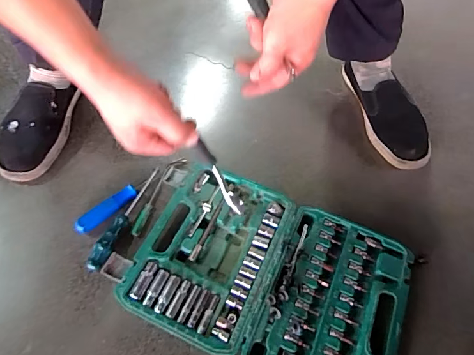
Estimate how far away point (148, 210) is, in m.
0.607
